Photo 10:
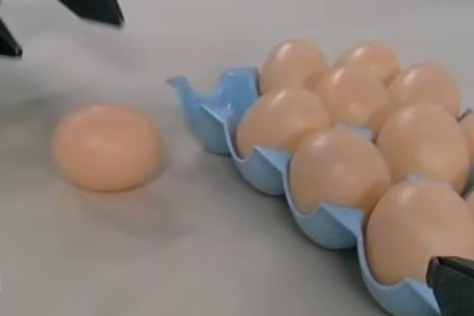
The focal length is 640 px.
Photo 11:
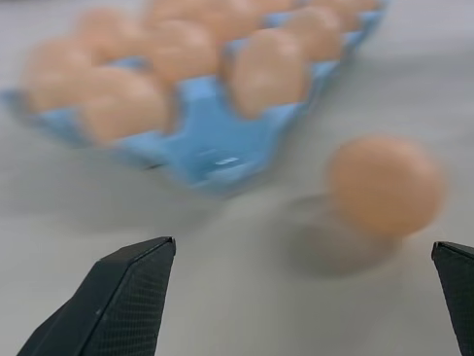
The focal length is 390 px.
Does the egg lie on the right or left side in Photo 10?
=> left
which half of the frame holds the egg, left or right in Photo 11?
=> right
